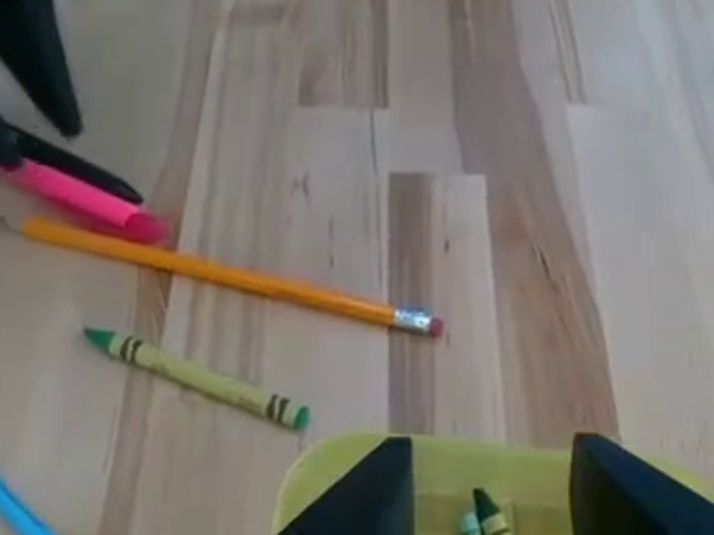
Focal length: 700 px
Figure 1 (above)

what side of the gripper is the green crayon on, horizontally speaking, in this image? left
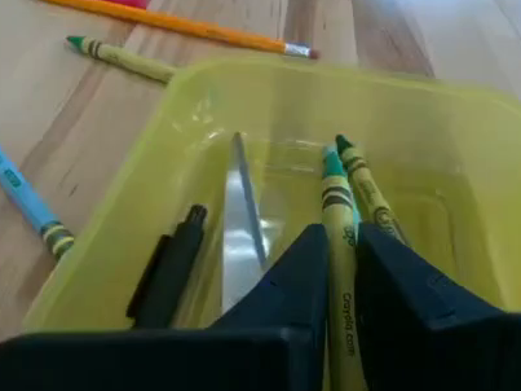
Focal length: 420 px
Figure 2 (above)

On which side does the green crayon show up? right
